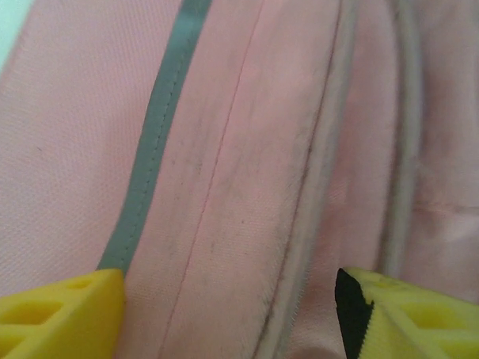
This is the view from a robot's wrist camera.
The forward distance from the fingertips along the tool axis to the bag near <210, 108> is 0.037 m.
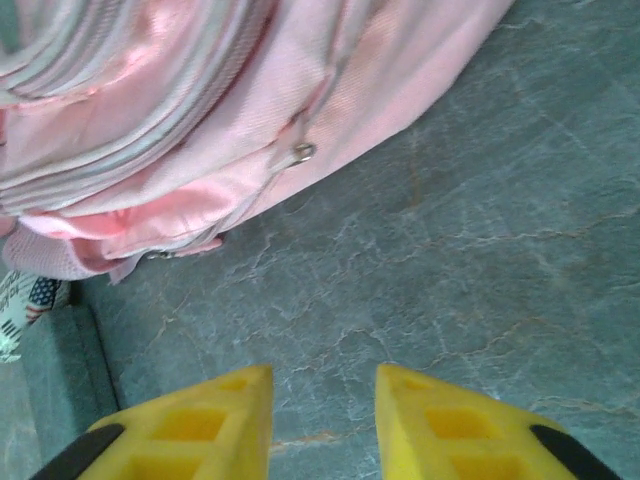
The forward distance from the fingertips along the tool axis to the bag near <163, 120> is 0.052 m.
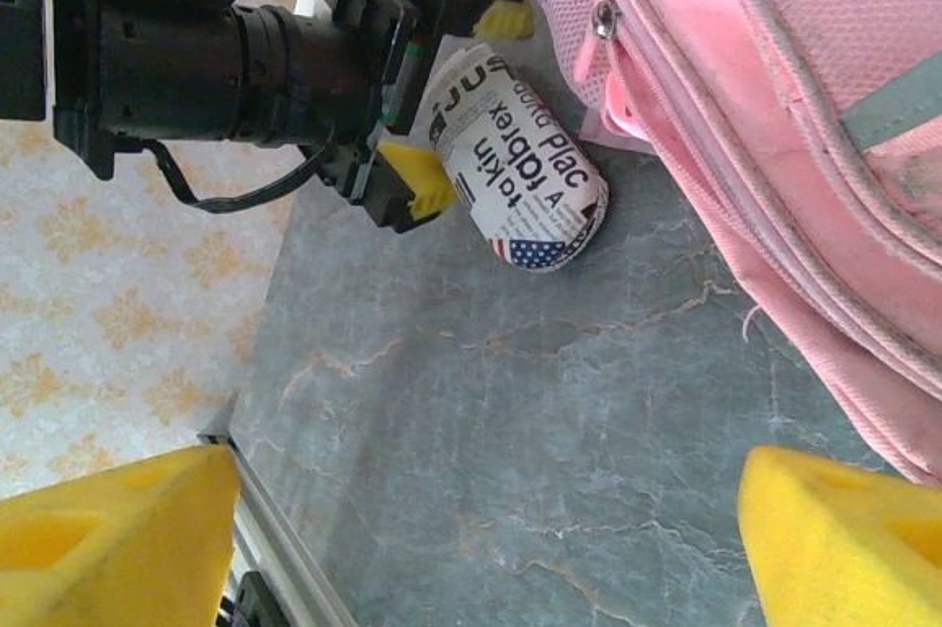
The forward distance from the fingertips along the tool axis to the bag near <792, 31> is 0.072 m.
